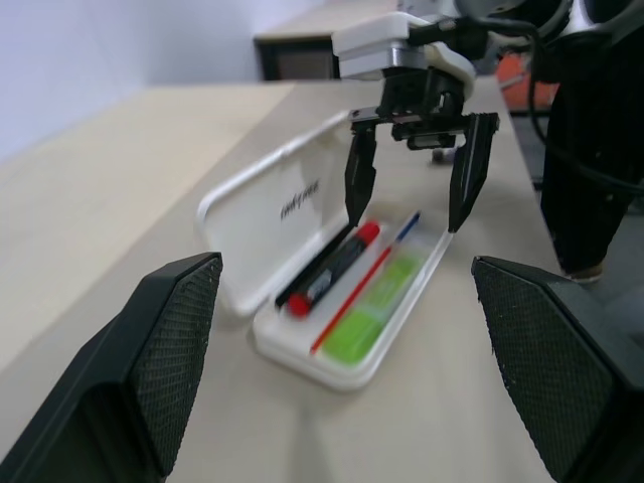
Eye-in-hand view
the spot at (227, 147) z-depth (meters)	0.603
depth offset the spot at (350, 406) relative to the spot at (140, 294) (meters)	0.154
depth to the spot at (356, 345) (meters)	0.254
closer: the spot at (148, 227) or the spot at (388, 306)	spot at (388, 306)
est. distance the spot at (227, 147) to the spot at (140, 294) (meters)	0.564
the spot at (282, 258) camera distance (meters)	0.318
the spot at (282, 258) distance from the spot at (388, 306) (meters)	0.093
